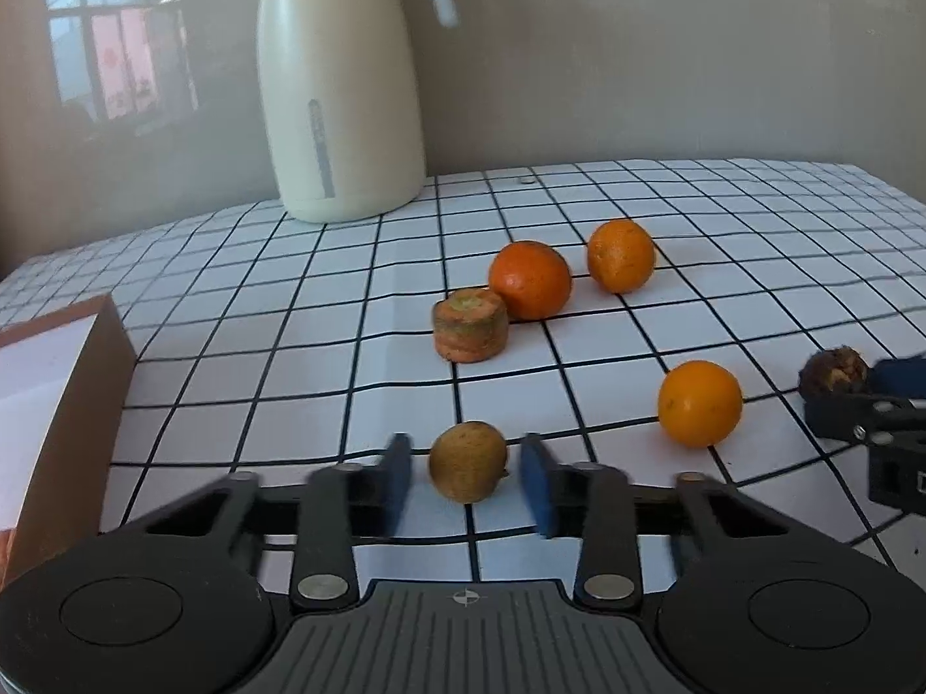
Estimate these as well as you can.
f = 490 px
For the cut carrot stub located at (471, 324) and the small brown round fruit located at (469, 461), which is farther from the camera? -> The cut carrot stub
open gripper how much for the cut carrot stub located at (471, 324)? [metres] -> About 0.035 m
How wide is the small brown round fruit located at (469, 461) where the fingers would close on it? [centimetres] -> About 2.5 cm
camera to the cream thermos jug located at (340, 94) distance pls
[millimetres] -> About 327 mm
